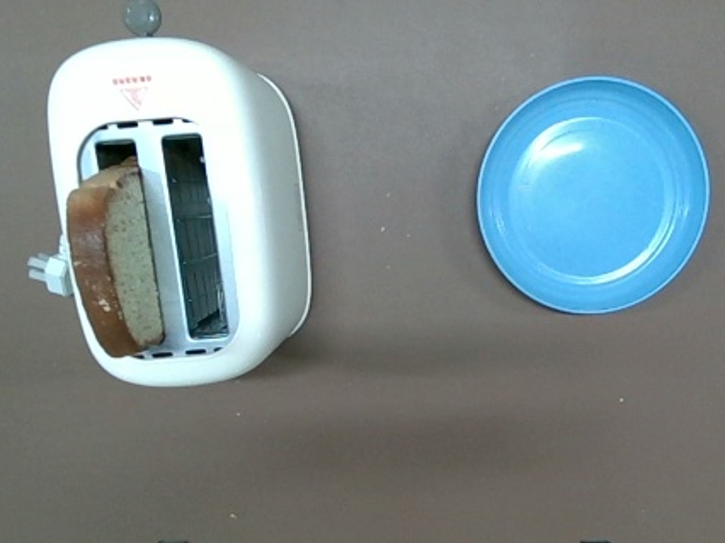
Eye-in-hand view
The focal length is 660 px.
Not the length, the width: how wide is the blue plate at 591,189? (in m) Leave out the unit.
0.196

